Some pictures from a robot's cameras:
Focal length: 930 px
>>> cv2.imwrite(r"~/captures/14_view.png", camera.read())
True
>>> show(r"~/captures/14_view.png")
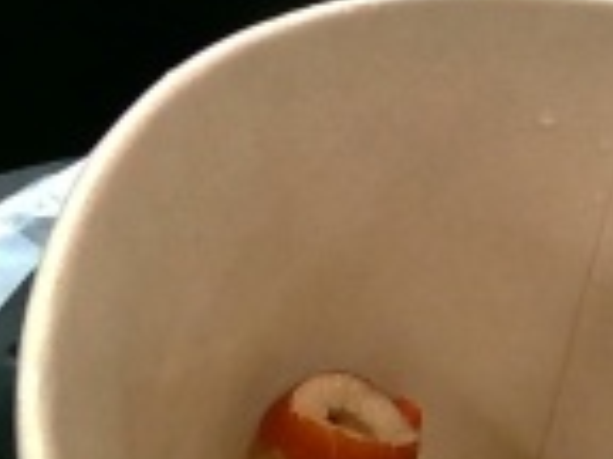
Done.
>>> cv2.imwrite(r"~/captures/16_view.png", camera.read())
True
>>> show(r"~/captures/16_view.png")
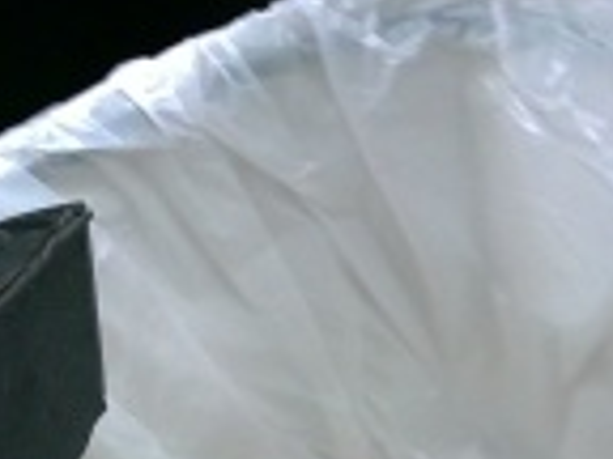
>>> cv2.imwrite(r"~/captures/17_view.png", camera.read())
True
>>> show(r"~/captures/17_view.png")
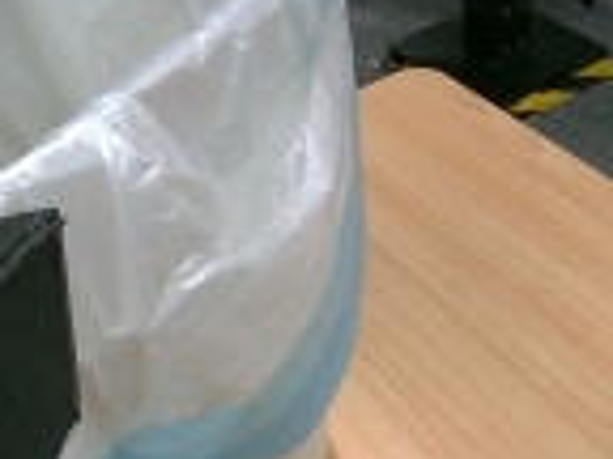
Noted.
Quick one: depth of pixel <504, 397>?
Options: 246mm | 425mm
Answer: 425mm
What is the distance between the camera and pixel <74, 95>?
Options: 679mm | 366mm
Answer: 366mm
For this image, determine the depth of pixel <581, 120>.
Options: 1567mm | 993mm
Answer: 1567mm
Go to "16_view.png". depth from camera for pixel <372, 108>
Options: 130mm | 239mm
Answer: 239mm
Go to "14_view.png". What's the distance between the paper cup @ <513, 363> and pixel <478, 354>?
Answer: 6mm
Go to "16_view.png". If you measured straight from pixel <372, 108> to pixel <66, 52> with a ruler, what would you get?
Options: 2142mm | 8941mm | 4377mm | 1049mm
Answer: 1049mm
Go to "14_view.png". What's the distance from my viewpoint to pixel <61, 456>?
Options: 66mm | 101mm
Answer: 66mm
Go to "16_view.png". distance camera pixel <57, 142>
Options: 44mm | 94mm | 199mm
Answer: 199mm
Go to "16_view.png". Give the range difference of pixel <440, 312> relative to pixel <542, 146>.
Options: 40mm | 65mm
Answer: 65mm
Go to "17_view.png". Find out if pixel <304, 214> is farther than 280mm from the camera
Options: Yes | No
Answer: No
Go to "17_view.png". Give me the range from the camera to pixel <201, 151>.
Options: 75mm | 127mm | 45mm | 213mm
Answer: 213mm
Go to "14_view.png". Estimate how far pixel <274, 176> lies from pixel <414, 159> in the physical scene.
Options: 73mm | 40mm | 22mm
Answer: 22mm
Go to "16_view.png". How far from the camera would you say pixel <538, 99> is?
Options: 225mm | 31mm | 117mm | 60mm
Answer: 225mm
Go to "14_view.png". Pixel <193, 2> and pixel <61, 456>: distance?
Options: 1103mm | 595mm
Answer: 1103mm
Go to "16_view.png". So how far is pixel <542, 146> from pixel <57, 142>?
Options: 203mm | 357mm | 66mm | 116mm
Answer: 116mm
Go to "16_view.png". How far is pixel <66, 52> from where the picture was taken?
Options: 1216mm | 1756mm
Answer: 1216mm
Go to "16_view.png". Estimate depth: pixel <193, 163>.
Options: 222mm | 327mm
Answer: 222mm
